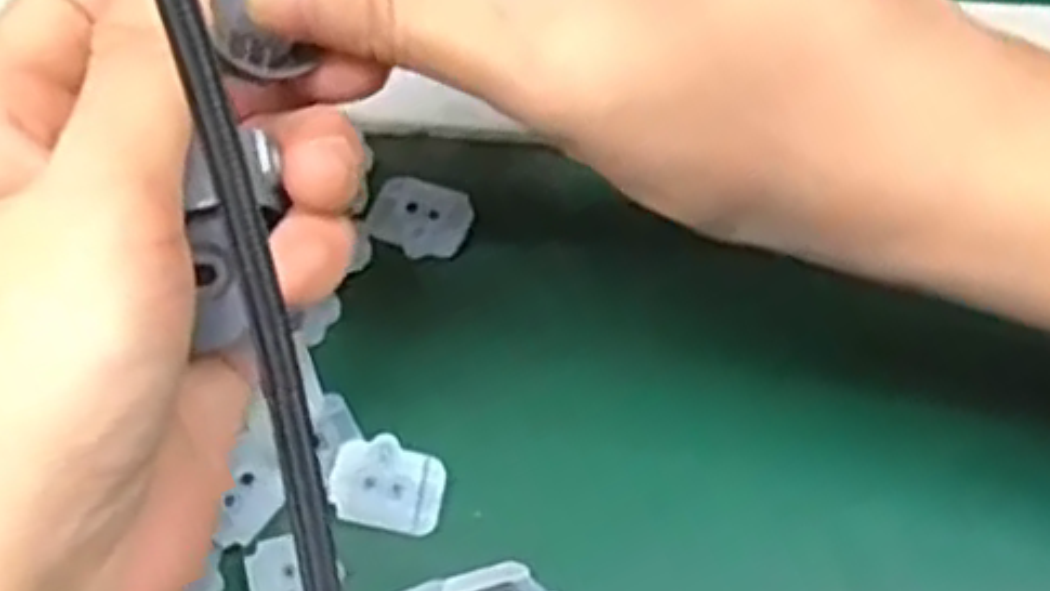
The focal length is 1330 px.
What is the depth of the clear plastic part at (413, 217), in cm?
28.6
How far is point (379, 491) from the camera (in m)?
0.25
